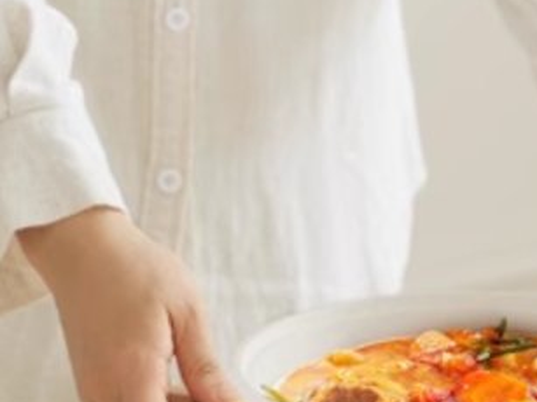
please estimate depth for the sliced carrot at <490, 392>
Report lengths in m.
1.489
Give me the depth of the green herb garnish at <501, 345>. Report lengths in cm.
158.1
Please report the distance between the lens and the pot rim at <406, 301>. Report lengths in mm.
1611
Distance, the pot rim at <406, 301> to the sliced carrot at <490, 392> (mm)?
138
